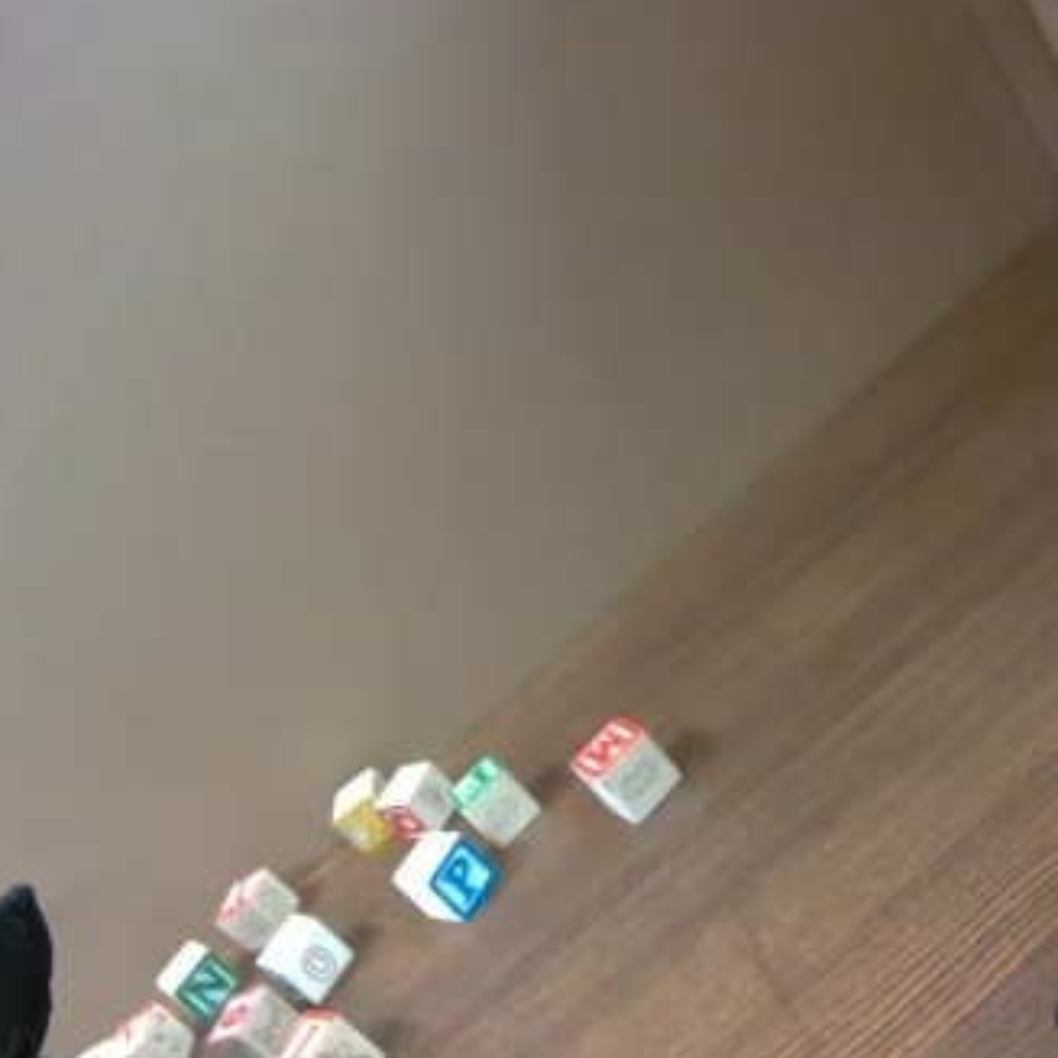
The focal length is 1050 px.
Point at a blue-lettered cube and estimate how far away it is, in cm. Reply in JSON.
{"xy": [448, 875], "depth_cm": 48.9}
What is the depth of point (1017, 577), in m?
0.418
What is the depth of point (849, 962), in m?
0.326
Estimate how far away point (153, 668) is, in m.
0.592
